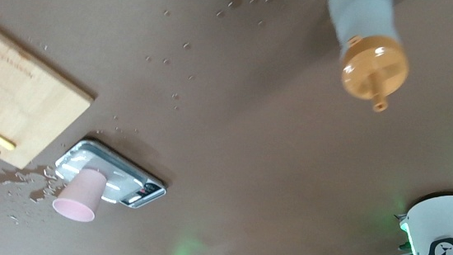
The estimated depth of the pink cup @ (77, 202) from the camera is 22.5 inches.
